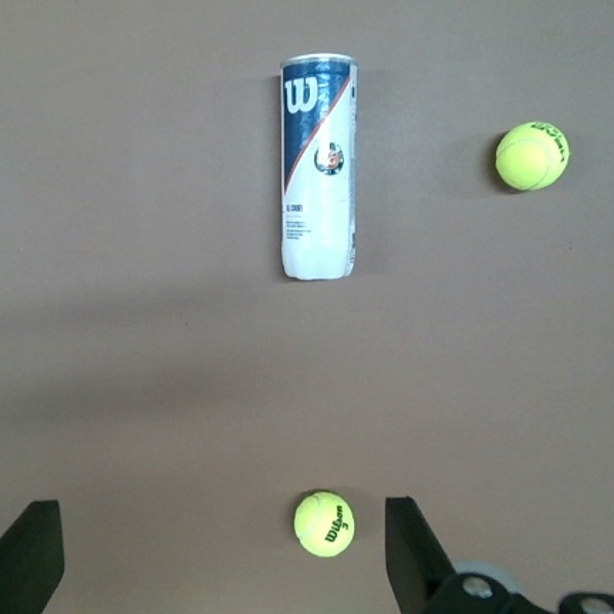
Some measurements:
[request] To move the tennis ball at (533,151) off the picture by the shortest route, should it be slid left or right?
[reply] Right.
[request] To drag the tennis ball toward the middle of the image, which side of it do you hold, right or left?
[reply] Left.
